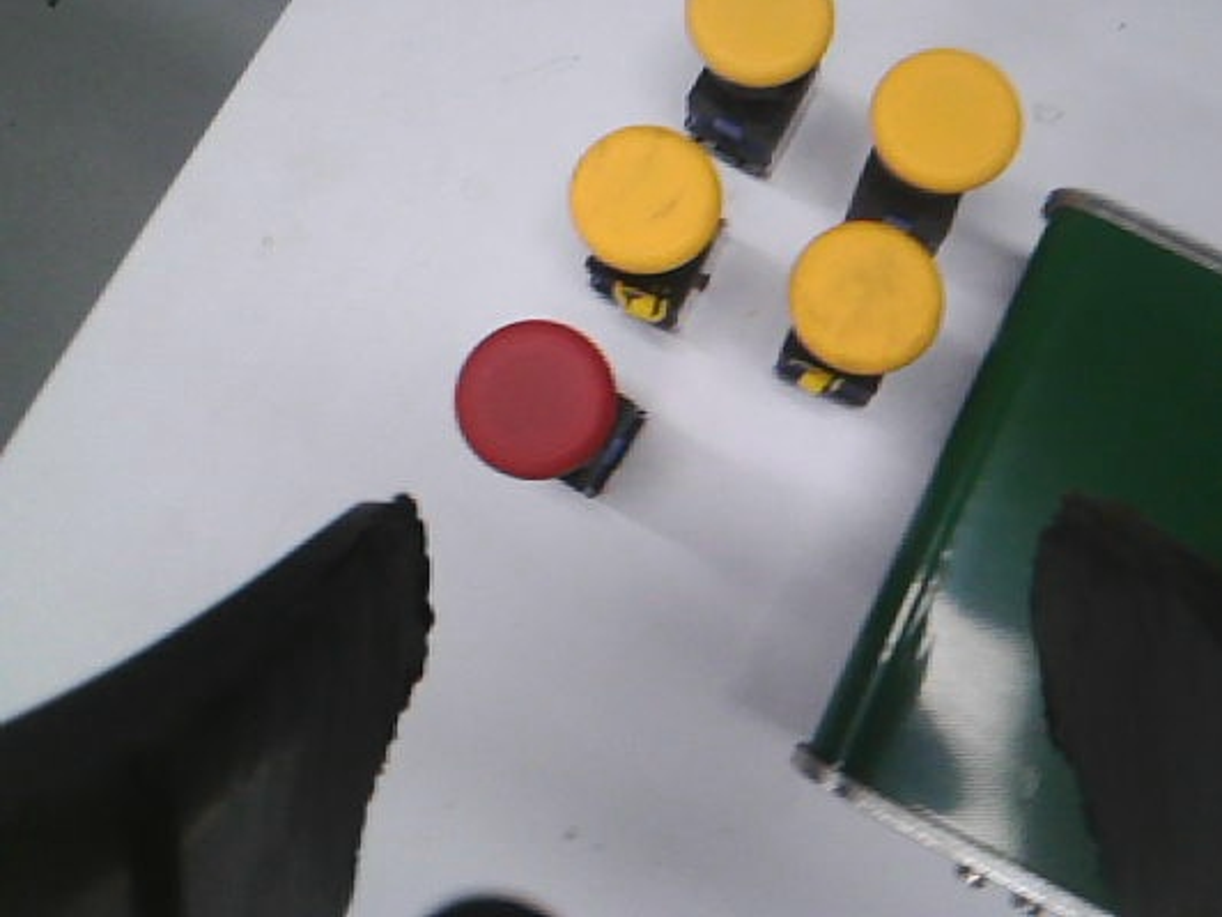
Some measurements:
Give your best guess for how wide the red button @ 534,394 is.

Close to 38 millimeters.

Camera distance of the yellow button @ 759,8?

Its depth is about 288 millimeters.

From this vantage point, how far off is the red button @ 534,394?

Somewhere near 267 millimeters.

